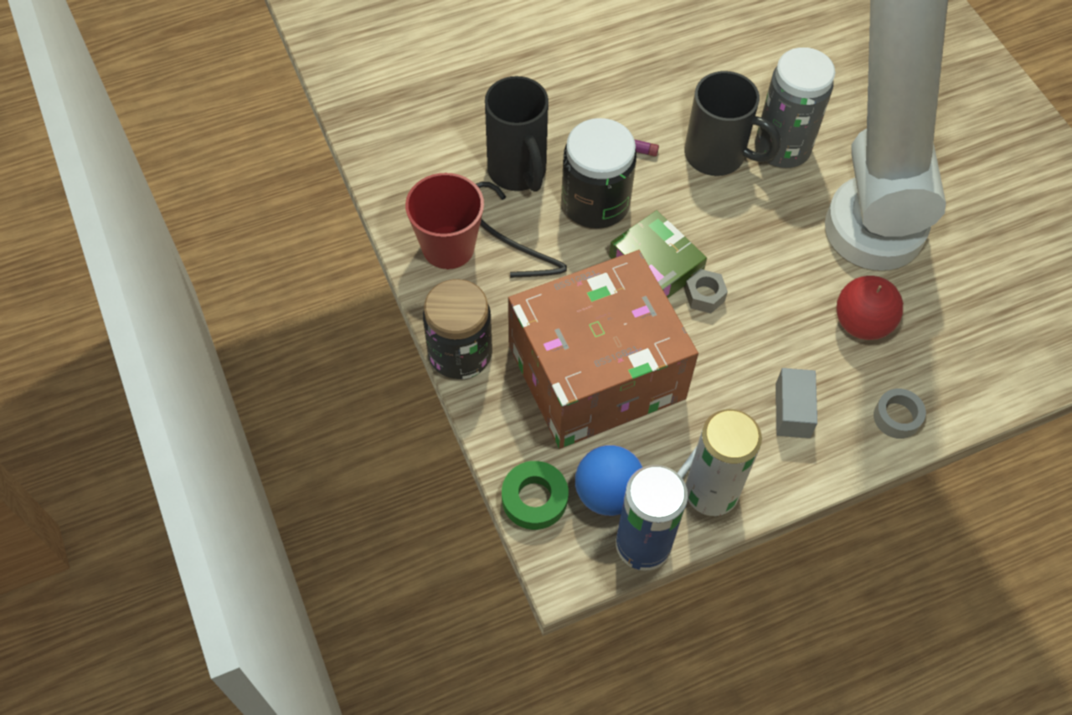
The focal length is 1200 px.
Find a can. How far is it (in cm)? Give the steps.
Pixel: (651, 516)
Endpoints: (621, 512), (679, 523)
Apparent span = √((679 − 621)² + (523 − 512)²) = 59 px
Actual span ≈ 5.1 cm
Depth = focal length × actual span ÷ apparent span = 1200 × 5.1 ÷ 59 = 103.7 cm
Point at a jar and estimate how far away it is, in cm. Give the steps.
Pixel: (796, 105)
Endpoints: (774, 165), (813, 49)
Apparent span = √((813 − 774)² + (165 − 49)²) = 122 px
Actual span ≈ 13.8 cm
Depth = focal length × actual span ÷ apparent span = 1200 × 13.8 ÷ 122 = 135.7 cm
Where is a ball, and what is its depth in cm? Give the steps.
Pixel: (605, 478)
Endpoints: (590, 509), (619, 446)
Apparent span = √((619 − 590)² + (509 − 446)²) = 69 px
Actual span ≈ 6.4 cm
Depth = focal length × actual span ÷ apparent span = 1200 × 6.4 ÷ 69 = 111.3 cm
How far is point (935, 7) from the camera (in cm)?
99.4
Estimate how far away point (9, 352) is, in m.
2.208
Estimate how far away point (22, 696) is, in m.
1.908
